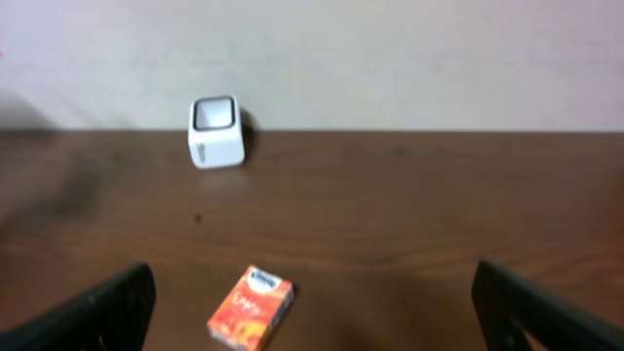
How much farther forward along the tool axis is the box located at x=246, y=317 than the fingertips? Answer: 13.4 centimeters
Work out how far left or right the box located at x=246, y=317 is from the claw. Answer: Left: 5.8 centimeters
